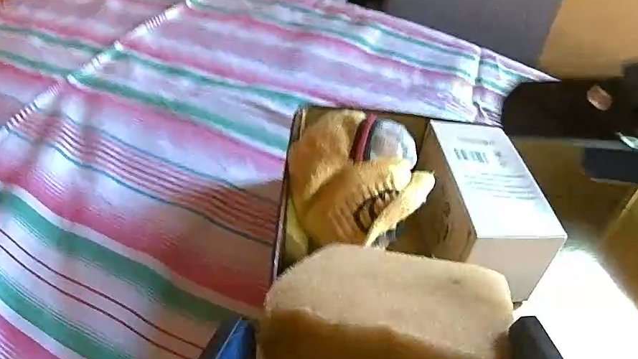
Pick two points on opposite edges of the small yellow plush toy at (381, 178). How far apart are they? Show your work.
Physical size ≈ 6.5 cm
Endpoints: (290, 178), (433, 178)
Size in the image = 433 - 290 = 143 px
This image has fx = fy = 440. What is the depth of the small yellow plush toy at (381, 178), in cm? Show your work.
Distance from the camera = focal length · physical size / size in the image = 440 · 6.5 / 143 = 20.0 cm
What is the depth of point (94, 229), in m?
0.199
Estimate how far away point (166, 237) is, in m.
0.210
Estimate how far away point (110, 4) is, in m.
0.387
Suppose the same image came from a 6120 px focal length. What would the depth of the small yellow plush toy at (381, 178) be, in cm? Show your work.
Distance from the camera = focal length · physical size / size in the image = 6120 · 6.5 / 143 = 278.2 cm
